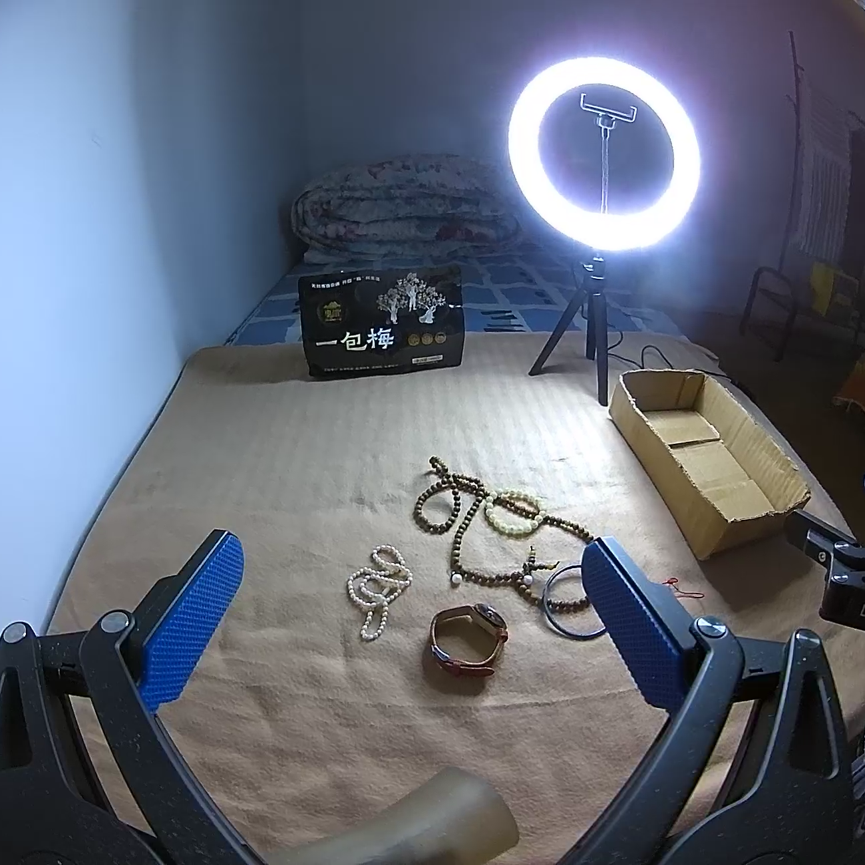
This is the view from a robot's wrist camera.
width (the black snack bag at (x=367, y=323)): 0.153 metres
which nearer the black snack bag at (x=367, y=323) or the brown-strap watch at (x=478, y=614): The brown-strap watch
length (the black snack bag at (x=367, y=323)): 0.239 metres
farther from camera (the cardboard box at (x=726, y=482) vs the tan blanket at (x=305, y=728)): The cardboard box
